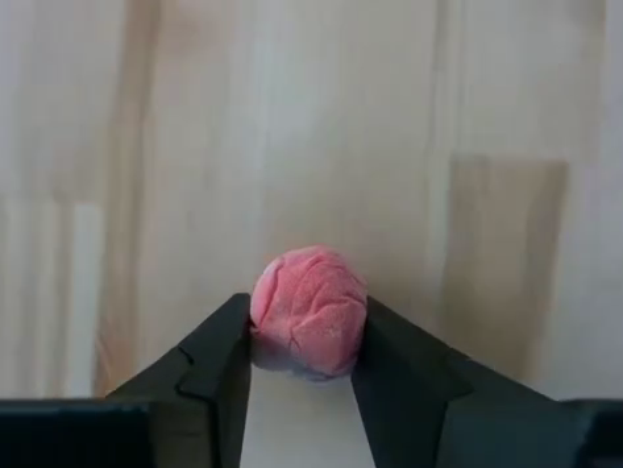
Question: Would a ruler show the pink berry as wider than 1 cm?
Answer: yep

Question: Camera distance of the pink berry?
Answer: approx. 8.6 cm

